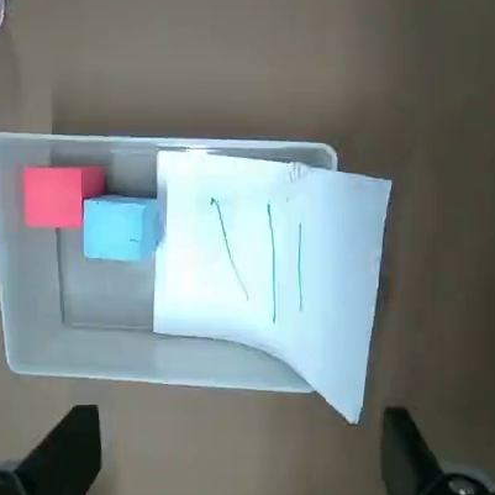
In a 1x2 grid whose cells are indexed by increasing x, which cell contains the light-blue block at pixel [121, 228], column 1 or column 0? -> column 0
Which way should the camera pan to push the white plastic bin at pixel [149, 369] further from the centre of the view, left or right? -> right
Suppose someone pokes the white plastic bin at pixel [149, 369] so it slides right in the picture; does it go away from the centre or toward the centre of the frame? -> toward the centre
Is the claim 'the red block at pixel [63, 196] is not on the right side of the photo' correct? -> yes
